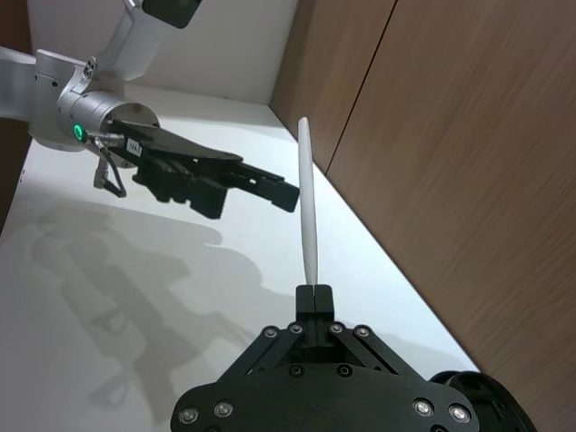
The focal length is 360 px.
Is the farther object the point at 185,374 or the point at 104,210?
the point at 104,210

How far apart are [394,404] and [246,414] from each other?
0.146ft

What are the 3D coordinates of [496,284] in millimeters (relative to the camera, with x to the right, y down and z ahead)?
(243, 80, 411)

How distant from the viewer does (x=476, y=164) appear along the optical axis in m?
0.43

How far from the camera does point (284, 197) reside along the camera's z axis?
279mm

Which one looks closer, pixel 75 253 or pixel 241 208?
pixel 75 253

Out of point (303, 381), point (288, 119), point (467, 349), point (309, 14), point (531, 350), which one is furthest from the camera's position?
point (288, 119)

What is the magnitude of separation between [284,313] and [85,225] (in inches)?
10.27

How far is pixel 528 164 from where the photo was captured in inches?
14.86

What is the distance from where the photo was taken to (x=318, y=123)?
754 mm

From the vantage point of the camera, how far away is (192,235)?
0.47 metres

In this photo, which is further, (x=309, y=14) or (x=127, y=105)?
(x=309, y=14)

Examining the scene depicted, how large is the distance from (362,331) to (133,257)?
338 mm

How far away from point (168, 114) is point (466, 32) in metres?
0.56

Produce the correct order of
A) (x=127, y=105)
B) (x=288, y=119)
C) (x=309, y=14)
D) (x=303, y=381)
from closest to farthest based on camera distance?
1. (x=303, y=381)
2. (x=127, y=105)
3. (x=309, y=14)
4. (x=288, y=119)

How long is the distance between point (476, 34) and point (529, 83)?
3.91 inches

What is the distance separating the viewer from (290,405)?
0.11m

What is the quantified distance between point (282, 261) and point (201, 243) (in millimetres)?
109

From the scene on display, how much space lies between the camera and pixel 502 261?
0.40m

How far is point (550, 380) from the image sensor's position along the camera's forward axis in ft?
1.18

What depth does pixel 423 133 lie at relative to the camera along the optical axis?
506mm

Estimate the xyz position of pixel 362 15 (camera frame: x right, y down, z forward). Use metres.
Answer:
(0.131, -0.352, 0.621)

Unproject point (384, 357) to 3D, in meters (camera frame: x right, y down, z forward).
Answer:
(0.037, 0.054, 0.135)
